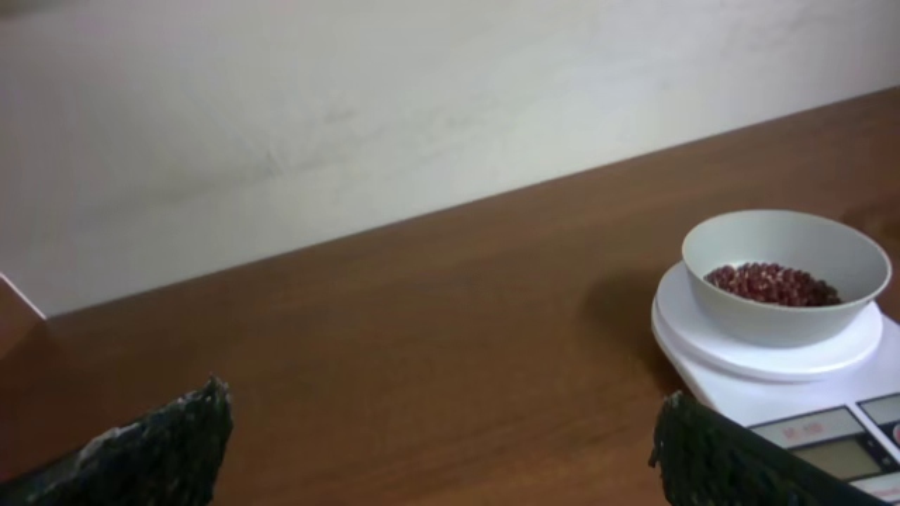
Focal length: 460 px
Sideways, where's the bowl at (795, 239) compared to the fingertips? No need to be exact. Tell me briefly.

Looks like 27 cm to the right.

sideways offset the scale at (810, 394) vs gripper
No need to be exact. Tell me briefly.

Looks like 24 cm to the right.

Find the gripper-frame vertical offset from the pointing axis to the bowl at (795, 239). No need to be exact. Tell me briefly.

Move 7 cm down.

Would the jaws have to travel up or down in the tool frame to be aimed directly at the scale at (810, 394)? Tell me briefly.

Shift down.

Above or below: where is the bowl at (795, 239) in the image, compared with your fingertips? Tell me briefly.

In the image, the bowl at (795, 239) is above the fingertips.

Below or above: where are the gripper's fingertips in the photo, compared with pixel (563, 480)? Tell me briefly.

The gripper's fingertips appear above pixel (563, 480) in the photo.

